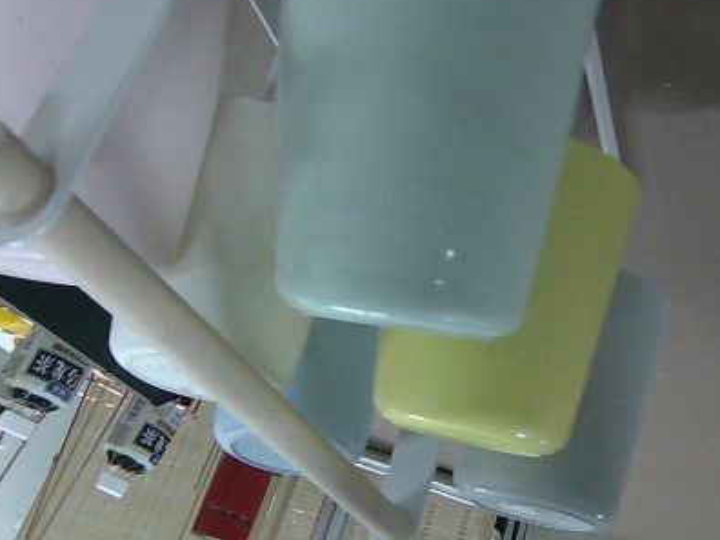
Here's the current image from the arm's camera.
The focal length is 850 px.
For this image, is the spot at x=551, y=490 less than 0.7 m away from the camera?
yep

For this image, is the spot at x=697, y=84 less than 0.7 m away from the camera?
yep

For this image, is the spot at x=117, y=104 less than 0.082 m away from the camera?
nope

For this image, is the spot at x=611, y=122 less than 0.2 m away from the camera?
nope

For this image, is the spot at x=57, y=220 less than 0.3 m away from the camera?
yep

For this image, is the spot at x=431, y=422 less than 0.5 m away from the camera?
yep

